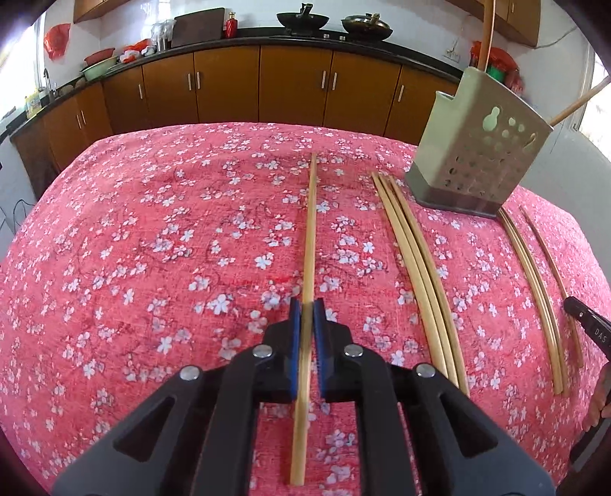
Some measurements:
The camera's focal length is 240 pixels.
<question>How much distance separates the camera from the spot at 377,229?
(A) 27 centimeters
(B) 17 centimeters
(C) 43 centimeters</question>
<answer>B</answer>
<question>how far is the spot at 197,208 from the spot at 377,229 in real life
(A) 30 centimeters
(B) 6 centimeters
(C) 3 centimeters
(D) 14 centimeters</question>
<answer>D</answer>
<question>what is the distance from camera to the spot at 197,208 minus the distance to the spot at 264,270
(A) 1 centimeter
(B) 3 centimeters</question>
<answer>B</answer>
